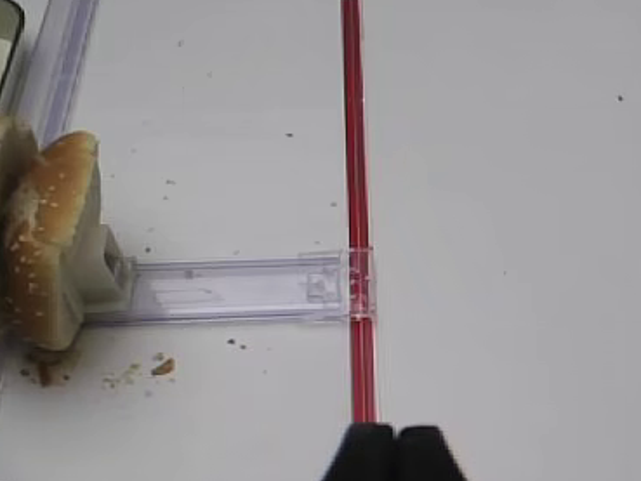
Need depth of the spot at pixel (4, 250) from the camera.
11.8 inches.
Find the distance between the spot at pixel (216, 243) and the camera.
15.0 inches.
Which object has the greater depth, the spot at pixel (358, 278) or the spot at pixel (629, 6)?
The spot at pixel (629, 6).
